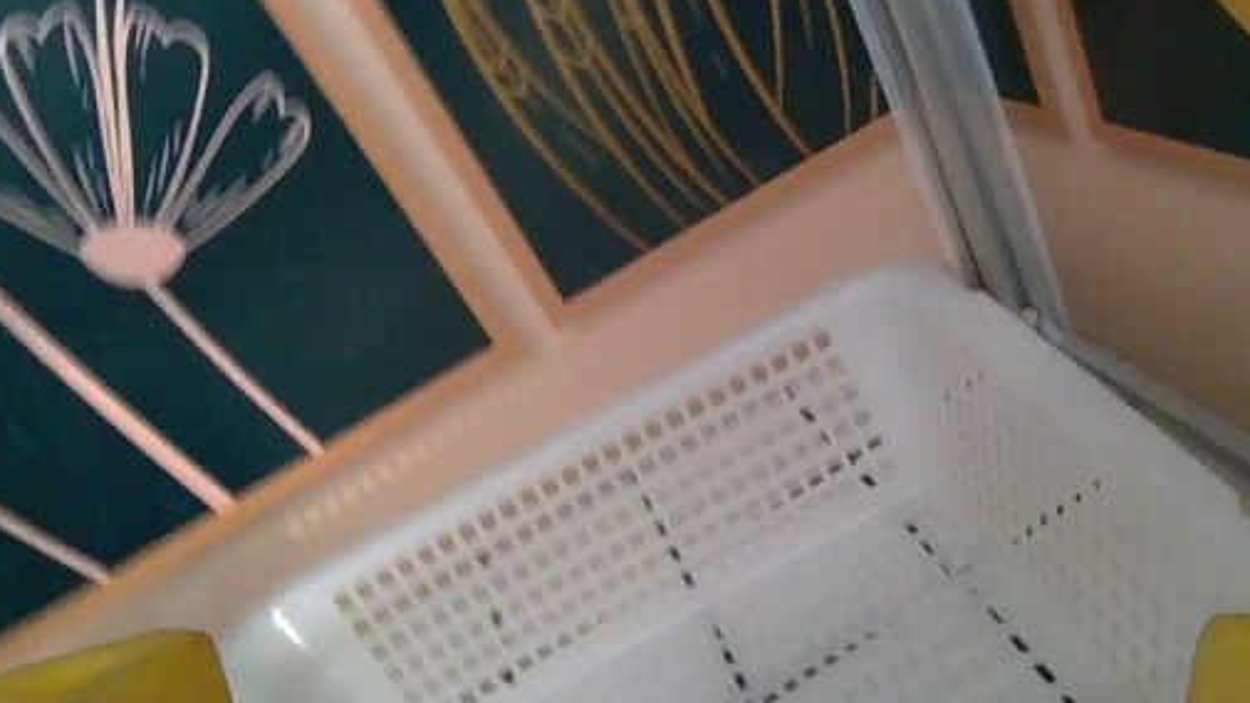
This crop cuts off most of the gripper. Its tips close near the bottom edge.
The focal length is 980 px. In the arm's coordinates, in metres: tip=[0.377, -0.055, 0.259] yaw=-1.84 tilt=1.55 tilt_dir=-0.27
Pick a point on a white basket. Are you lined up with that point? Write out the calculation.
White basket: at (842, 615)
Where the gripper would land if lowered vertically: below the image
Error right in the image ≈ -0.039 m
Error up in the image ≈ 0.241 m
Image right, in the arm's axes = (cos(yaw), sin(yaw)) = (cos(-1.84), sin(-1.84)) = (-0.266, -0.964)
Image up, in the arm's axes = (-sin(yaw), cos(yaw)) = (0.964, -0.266)
Move = error right × image right + error up × image up = -0.039 × (-0.266, -0.964) + 0.241 × (0.964, -0.266) = (0.243, -0.027) m
New position = tip + move = (0.377, -0.055) + (0.243, -0.027) = (0.620, -0.082) m
Distance to move = √(0.243² + (-0.027)²) = 0.244 m
Lined up (within 0.02 m)? 0.244 ≥ 0.02, so no
